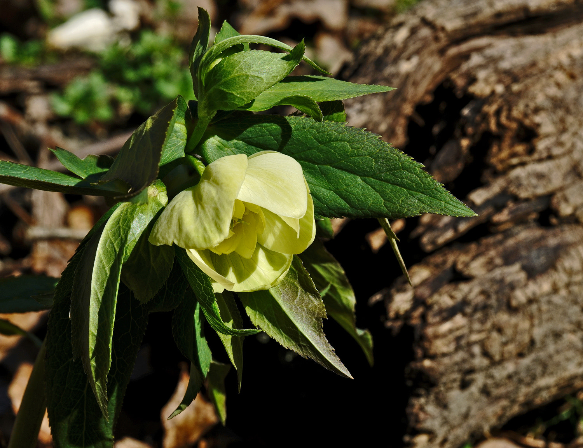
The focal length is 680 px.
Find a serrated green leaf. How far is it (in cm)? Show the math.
Pixel: (339, 166)
Edge pixels: (213, 124), (474, 213)
Size in the image = sqrt((474 - 213)^2 + (213 - 124)^2) = 276 px
Real size: about 10.0 cm
Distance from the camera = focal length * real size / size in the image = 680 * 10.0 / 276 = 24.6 cm
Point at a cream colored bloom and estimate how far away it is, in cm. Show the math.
Pixel: (242, 220)
Edge pixels: (151, 243), (309, 193)
Size in the image = sqrt((309 - 151)^2 + (243 - 193)^2) = 166 px
Real size: about 5.5 cm
Distance from the camera = focal length * real size / size in the image = 680 * 5.5 / 166 = 22.5 cm
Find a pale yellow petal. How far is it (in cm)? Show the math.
Pixel: (244, 269)
Edge pixels: (196, 264), (287, 270)
Size in the image = sqrt((287 - 196)^2 + (270 - 264)^2) = 91 px
Real size: about 3.2 cm
Distance from the camera = focal length * real size / size in the image = 680 * 3.2 / 91 = 23.9 cm
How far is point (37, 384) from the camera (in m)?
0.288
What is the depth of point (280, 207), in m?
0.219
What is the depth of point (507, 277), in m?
0.367
